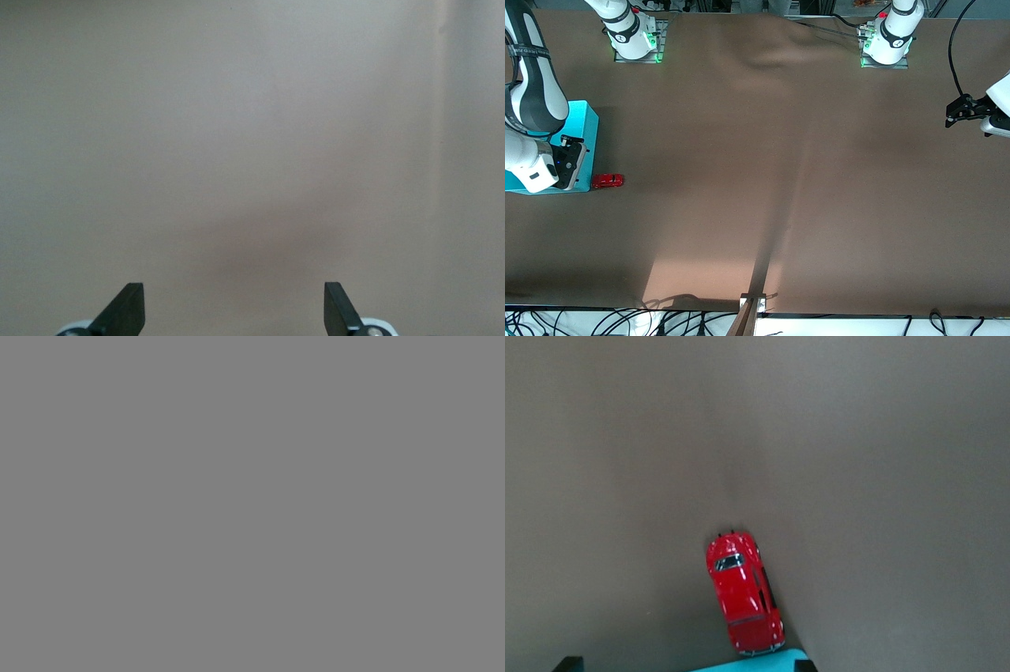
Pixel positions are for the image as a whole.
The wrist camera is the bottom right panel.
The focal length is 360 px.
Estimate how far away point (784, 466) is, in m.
0.268
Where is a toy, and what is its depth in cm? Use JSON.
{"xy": [744, 596], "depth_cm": 25.7}
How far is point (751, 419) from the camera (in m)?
0.265
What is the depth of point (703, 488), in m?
0.278
